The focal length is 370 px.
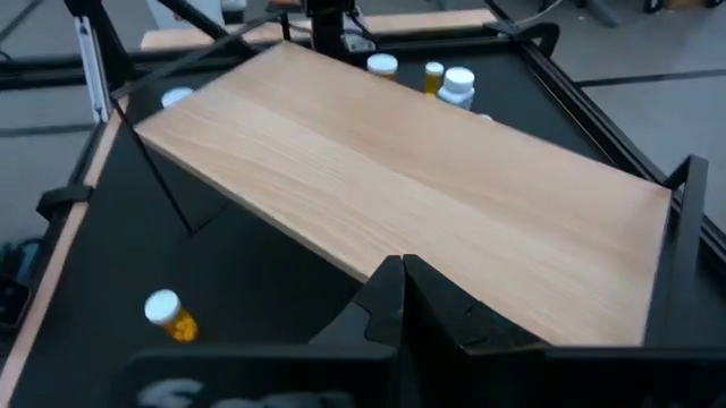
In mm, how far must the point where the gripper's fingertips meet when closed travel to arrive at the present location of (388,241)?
137

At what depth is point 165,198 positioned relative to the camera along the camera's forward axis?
45.7cm

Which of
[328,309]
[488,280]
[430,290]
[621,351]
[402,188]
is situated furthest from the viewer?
[328,309]

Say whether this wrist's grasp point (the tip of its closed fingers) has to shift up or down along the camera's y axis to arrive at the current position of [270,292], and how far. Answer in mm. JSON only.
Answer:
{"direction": "down", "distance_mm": 71}

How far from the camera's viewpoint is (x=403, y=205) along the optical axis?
26.6 centimetres

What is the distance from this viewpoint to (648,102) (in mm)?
2045

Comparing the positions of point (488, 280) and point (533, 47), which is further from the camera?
point (533, 47)

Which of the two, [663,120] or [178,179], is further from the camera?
[663,120]

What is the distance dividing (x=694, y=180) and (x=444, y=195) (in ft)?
0.534

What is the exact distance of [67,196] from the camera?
0.449 metres

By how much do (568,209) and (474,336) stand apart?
0.799ft

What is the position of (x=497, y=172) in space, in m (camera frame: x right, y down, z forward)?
(0.104, -0.026, 0.289)

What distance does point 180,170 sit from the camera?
49.0 centimetres

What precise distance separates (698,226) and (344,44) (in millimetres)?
586

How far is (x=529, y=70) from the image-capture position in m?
0.665

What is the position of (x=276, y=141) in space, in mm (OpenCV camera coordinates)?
(-74, -55, 309)

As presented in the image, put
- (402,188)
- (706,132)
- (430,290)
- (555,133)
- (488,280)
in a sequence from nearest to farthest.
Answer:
(430,290) < (488,280) < (402,188) < (555,133) < (706,132)

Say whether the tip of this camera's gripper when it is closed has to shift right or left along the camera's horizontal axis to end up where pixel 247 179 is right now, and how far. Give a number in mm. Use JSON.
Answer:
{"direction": "left", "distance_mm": 99}

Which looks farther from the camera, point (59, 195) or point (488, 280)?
point (59, 195)

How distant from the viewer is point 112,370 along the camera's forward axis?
32.7 cm

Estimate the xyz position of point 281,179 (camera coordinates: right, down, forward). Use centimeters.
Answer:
(-6.3, -2.0, 28.1)

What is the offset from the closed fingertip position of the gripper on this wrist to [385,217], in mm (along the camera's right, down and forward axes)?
(4, -11, 150)

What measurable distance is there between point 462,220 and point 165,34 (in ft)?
2.502

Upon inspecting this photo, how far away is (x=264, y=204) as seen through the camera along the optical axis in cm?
26.5

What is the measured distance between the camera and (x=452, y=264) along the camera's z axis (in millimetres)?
235

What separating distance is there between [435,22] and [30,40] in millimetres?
2848

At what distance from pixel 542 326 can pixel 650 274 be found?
87mm
